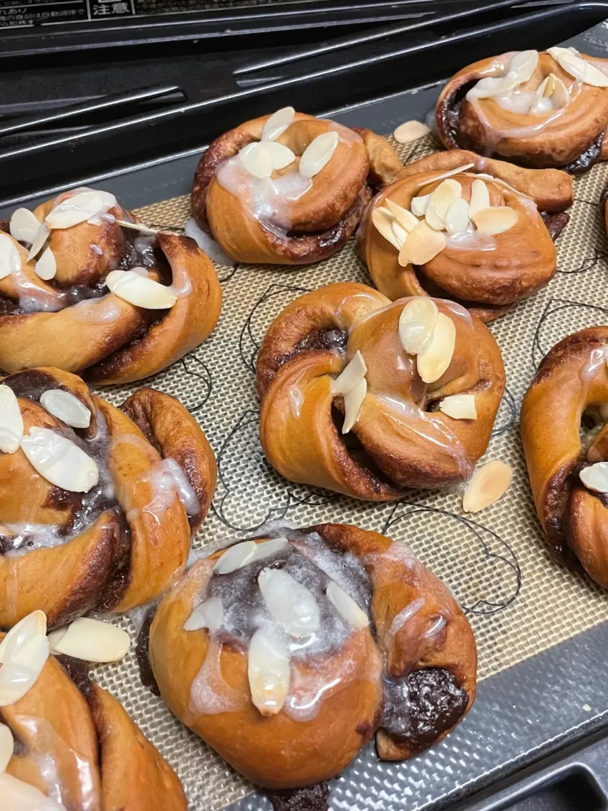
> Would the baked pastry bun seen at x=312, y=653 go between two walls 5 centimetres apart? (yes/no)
no
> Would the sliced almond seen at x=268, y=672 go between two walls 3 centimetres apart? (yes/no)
yes
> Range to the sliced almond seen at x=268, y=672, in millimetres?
The camera is 299 millimetres from the sliced almond seen at x=268, y=672.
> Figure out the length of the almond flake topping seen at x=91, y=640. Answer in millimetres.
I'd put the almond flake topping seen at x=91, y=640 at 24 millimetres.
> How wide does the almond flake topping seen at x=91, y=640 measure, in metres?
Close to 0.012 metres.
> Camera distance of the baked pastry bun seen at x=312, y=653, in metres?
Around 0.304 metres.
